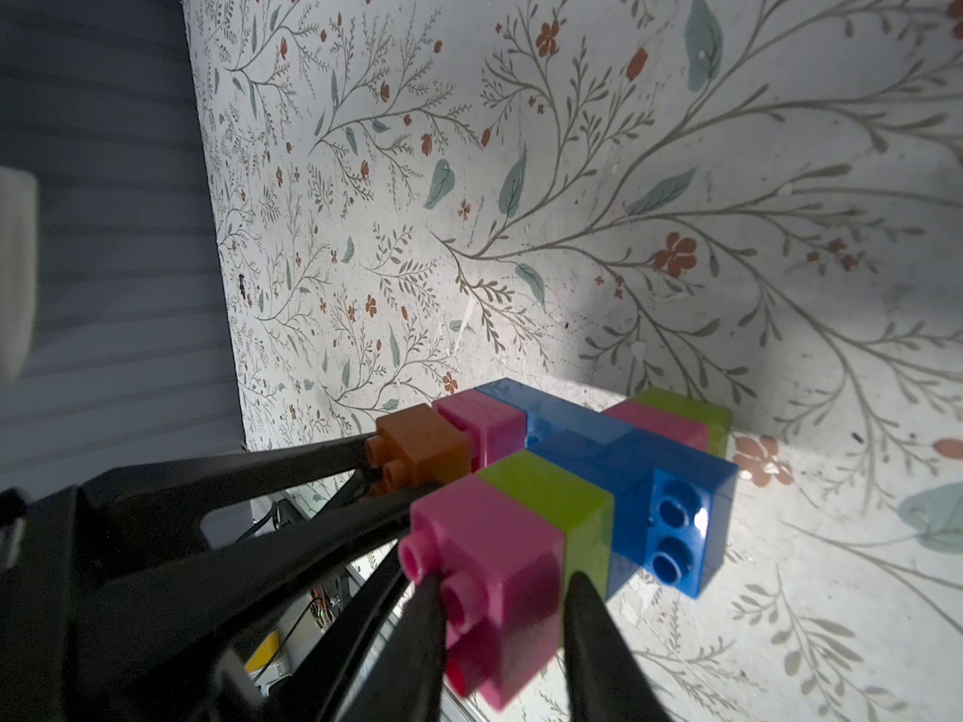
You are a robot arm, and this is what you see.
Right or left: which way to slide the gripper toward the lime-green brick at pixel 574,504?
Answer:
From what I can see, right.
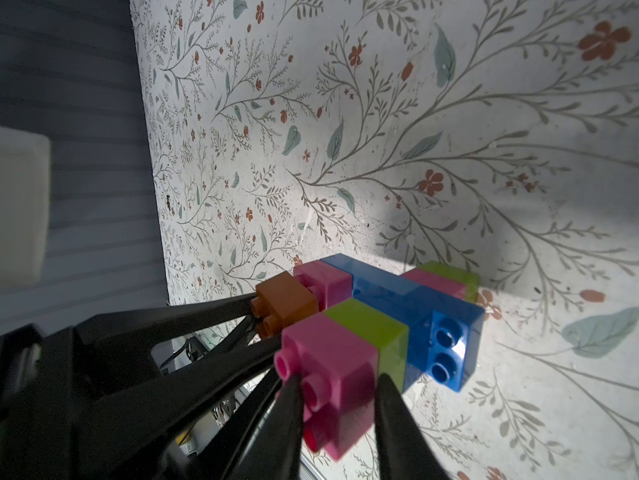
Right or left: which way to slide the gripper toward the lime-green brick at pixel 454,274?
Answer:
From what I can see, right.
